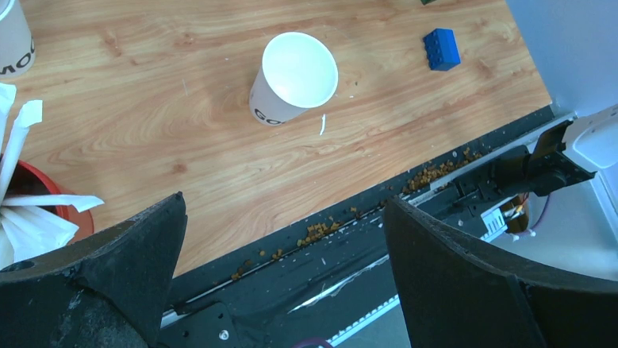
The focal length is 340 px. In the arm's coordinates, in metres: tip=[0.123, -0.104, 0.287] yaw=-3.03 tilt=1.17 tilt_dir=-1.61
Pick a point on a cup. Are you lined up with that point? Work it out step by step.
Cup: pixel (294, 87)
Spot straight below the gripper: (202, 229)
Error right in the image ~ 0.072 m
Error up in the image ~ 0.146 m
Image right, in the arm's axes = (cos(yaw), sin(yaw)) = (cos(-3.03), sin(-3.03)) = (-0.994, -0.111)
Image up, in the arm's axes = (-sin(yaw), cos(yaw)) = (0.111, -0.994)
Move = error right * image right + error up * image up = 0.072 * (-0.994, -0.111) + 0.146 * (0.111, -0.994) = (-0.055, -0.153) m
New position = tip + move = (0.123, -0.104) + (-0.055, -0.153) = (0.068, -0.257) m
Distance to move = sqrt((-0.055)**2 + (-0.153)**2) = 0.163 m
Lined up (within 0.02 m)? 0.163 >= 0.02, so no
